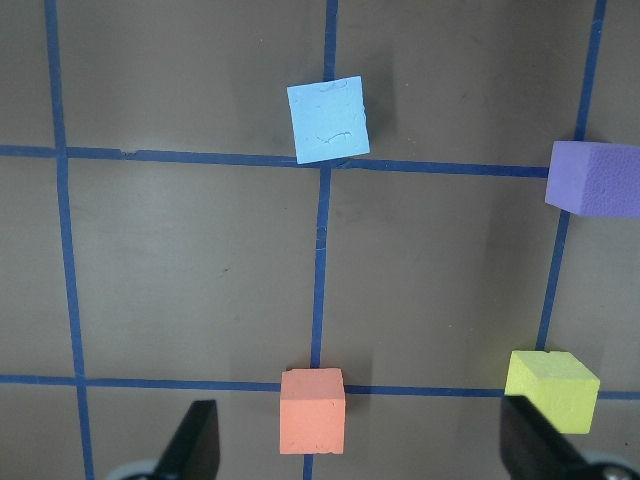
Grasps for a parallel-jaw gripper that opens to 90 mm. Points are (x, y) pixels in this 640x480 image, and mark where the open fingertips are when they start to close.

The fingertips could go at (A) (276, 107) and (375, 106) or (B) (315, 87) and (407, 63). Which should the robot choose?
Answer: A

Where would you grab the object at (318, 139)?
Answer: [[282, 127], [374, 114]]

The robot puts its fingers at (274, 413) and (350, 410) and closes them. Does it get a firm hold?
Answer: Yes

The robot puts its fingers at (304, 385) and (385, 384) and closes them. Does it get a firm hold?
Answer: No

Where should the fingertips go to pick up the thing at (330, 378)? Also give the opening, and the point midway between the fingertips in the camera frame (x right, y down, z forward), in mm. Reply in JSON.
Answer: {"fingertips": [[272, 408], [352, 407]], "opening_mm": 81, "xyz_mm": [-14, 172, 463]}

